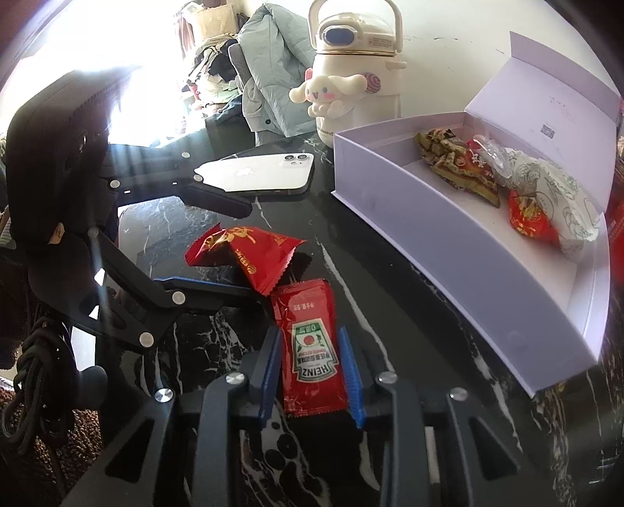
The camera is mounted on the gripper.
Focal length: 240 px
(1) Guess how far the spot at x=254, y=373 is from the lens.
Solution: 8.4 cm
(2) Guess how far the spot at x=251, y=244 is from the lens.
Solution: 14.0 cm
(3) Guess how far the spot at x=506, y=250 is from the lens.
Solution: 8.3 cm
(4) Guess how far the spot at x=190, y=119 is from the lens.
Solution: 170.1 cm
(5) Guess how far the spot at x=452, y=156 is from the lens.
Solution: 16.0 cm
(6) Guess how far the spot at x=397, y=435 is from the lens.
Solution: 5.1 cm
